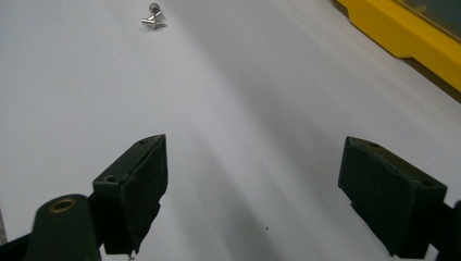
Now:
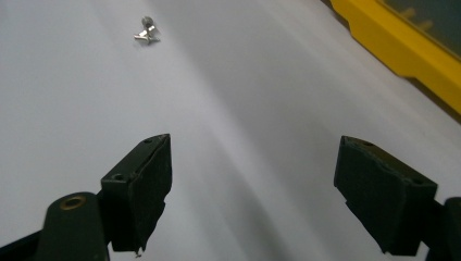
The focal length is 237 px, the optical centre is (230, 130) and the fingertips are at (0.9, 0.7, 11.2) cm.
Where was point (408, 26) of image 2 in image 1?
[404, 9]
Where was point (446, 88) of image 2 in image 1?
[443, 65]
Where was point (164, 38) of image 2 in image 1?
[170, 24]
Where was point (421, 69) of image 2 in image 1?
[418, 48]
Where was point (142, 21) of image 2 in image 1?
[150, 7]
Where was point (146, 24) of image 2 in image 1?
[153, 9]
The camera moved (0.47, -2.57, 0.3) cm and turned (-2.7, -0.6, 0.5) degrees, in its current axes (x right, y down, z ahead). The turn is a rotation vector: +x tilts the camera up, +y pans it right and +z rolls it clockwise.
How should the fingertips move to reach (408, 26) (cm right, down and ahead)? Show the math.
In image 1: (404, 9)
Lens distortion: small
Without the rotation = (404, 9) rotated by (2.7, 0.6, -0.5) degrees = (411, -8)
Shift in y = -8 − 26 = -34 px
Pixels from centre = -8 − 130 = -138 px
Depth = (focal length × move down − pixels from centre × move ahead) / shift = (237 × (-2.57) − (-138) × 0.3) / (-34) = (-609.09 − (-41.4)) / (-34) = -567.69 / (-34) = 16.7 cm
Right of the camera ≈ 12.7 cm
Down from the camera ≈ -7.4 cm
Offset = (right, down, depth) − fingertips = (12.7, -7.4, 16.7) − (0.9, 0.7, 11.2) = (11.8, -8.1, 5.5) cm
Between the fingers? no
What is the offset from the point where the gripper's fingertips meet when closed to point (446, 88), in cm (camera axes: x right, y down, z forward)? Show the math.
In image 1: (443, 65)
Lens distortion: small
Without the rotation = (443, 65) rotated by (2.7, 0.6, -0.5) degrees = (450, 50)
Shift in y = 50 − 88 = -38 px
Pixels from centre = 50 − 130 = -80 px
Depth = (focal length × move down − pixels from centre × move ahead) / shift = (237 × (-2.57) − (-80) × 0.3) / (-38) = (-609.09 − (-24)) / (-38) = -585.09 / (-38) = 15.4 cm
Right of the camera ≈ 14.2 cm
Down from the camera ≈ -2.7 cm
Offset = (right, down, depth) − fingertips = (14.2, -2.7, 15.4) − (0.9, 0.7, 11.2) = (13.3, -3.4, 4.2) cm
Between the fingers? no
